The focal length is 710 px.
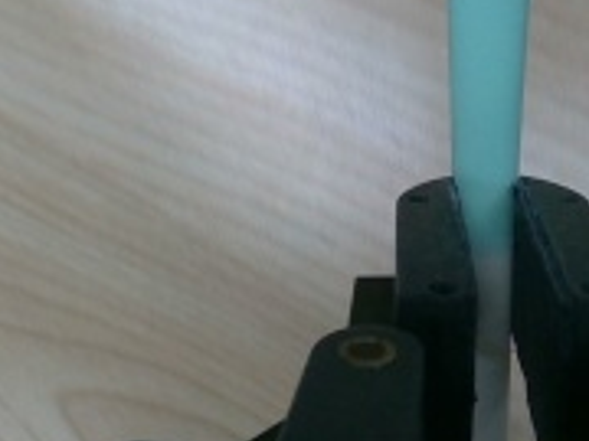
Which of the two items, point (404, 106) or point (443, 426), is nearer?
point (443, 426)

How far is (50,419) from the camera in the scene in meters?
0.162

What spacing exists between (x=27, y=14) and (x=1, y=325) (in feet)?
0.231

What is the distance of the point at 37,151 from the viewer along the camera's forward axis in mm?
170

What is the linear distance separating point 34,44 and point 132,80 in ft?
0.082

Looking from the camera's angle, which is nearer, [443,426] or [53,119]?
[443,426]

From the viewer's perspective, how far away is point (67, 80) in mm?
171

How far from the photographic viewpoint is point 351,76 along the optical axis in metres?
0.158

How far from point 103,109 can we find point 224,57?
2.9 cm

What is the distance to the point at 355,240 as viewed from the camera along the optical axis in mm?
154

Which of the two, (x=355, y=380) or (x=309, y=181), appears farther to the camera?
(x=309, y=181)

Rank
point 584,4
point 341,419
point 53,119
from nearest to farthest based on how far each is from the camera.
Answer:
point 341,419 < point 584,4 < point 53,119

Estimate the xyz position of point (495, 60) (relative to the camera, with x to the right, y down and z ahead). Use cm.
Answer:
(2.4, -1.9, 8.3)

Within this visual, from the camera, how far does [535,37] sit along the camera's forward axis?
0.496 ft

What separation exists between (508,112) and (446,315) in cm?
2.9

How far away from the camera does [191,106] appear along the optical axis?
165mm

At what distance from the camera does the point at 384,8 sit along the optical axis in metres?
0.159

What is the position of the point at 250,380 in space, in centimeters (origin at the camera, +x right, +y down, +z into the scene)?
(-0.8, 3.4, 15.5)

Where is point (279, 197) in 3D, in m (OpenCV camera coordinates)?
(-0.003, -0.005, 0.158)

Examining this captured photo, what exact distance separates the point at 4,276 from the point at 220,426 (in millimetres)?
58

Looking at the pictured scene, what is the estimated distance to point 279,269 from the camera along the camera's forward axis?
156mm

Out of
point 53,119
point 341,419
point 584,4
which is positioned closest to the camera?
point 341,419

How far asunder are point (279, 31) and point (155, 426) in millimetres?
90
